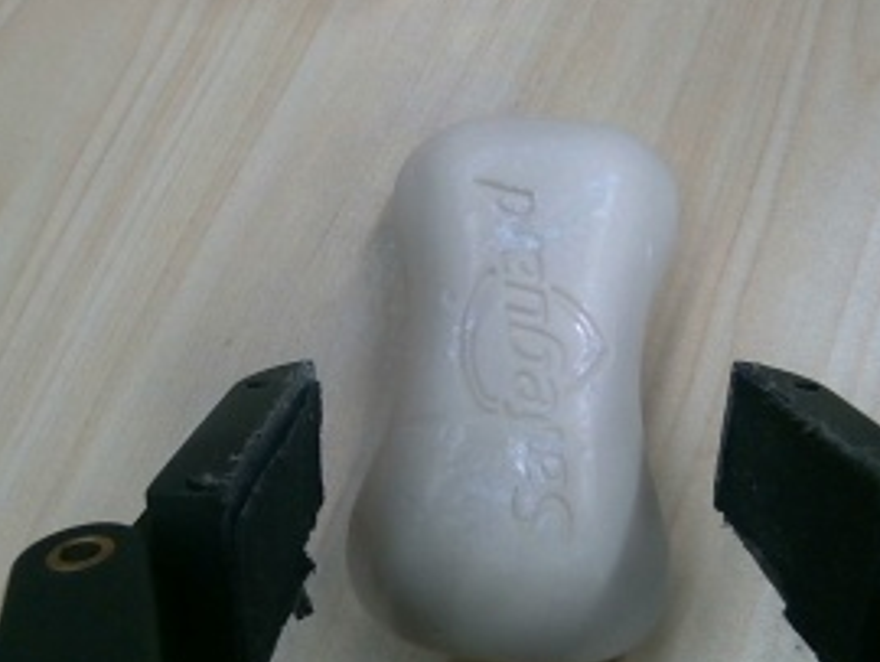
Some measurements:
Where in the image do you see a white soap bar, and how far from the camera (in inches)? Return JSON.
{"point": [519, 383], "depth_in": 4.2}
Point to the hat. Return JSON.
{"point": null}
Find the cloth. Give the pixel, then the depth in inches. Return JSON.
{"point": null, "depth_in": null}
